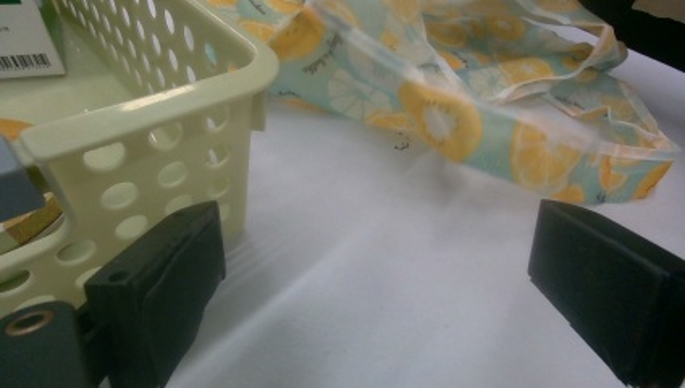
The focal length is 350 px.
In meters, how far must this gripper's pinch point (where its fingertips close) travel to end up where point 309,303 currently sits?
0.05

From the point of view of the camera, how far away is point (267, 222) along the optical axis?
0.533 ft

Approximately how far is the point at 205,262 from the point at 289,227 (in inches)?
3.28

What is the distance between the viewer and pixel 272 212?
6.57 inches

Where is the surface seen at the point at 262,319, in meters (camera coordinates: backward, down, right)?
(-0.132, 0.048, -0.030)

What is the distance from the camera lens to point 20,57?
18.6 cm

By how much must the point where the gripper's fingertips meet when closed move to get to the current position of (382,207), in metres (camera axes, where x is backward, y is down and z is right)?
(-0.070, 0.001, 0.011)

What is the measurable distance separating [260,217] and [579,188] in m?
0.18

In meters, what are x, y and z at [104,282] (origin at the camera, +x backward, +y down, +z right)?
(-0.056, 0.014, -0.038)

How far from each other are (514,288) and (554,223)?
0.314 ft

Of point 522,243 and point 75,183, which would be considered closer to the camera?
point 75,183

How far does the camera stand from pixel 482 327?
148 mm

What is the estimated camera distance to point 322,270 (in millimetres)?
151

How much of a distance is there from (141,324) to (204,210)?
0.103ft

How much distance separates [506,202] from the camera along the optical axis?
0.669ft

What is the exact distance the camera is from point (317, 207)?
0.17m

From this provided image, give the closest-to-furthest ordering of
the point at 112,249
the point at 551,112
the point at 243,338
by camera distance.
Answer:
the point at 112,249
the point at 243,338
the point at 551,112

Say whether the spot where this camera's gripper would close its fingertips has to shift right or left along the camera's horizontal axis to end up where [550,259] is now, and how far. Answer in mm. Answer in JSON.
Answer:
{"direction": "right", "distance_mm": 40}

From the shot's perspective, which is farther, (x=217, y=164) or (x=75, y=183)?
(x=217, y=164)

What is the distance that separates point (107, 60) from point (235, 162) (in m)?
0.15

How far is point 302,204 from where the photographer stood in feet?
0.57

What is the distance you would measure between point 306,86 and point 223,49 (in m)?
0.11

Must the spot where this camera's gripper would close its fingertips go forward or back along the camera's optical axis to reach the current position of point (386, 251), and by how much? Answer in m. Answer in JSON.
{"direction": "forward", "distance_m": 0.052}

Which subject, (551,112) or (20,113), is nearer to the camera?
(20,113)

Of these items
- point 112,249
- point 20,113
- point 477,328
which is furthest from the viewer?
point 20,113

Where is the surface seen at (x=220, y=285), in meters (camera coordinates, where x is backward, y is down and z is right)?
(-0.138, 0.036, -0.048)

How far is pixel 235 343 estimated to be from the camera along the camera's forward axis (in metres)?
0.12
